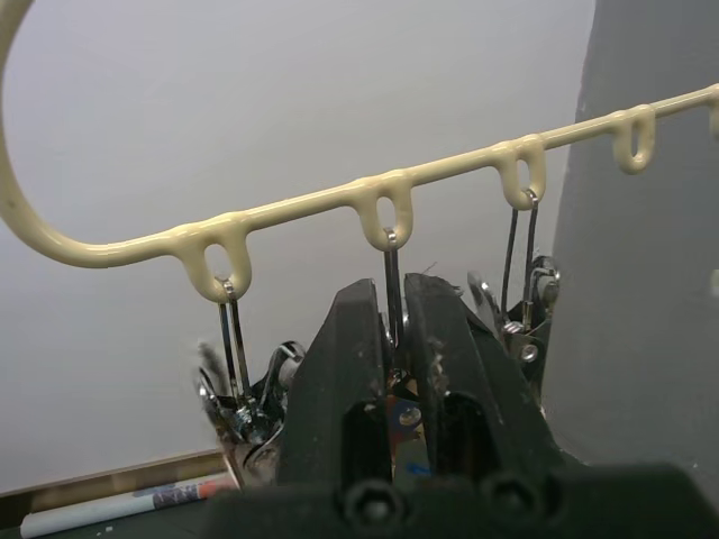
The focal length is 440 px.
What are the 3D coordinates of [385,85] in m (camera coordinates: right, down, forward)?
(0.044, -0.307, 0.749)

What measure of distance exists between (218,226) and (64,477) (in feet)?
3.53

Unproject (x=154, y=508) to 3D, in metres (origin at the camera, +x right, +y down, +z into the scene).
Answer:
(-0.436, 0.514, 0.920)

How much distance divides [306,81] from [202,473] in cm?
85.0

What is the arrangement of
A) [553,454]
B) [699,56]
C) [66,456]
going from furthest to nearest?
[66,456] → [699,56] → [553,454]

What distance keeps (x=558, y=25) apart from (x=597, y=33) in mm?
68

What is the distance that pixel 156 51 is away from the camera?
25.38 inches

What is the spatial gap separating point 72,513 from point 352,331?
3.654 ft

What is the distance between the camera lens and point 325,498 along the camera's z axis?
55 mm

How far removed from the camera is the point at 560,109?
847 millimetres

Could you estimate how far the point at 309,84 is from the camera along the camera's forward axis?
71.7 centimetres

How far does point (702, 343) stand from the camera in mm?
709

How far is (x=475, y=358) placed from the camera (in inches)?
2.86

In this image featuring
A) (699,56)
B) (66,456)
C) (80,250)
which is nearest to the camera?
(80,250)

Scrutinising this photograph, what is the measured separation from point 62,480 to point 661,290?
3.974 ft

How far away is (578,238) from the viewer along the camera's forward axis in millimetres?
855

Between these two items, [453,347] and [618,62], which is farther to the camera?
[618,62]

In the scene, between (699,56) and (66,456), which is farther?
(66,456)

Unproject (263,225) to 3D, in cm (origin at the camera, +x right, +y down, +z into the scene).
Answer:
(-2.5, -1.1, 11.4)

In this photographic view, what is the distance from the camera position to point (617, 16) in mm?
720

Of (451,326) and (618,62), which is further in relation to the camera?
(618,62)

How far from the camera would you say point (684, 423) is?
0.76 meters
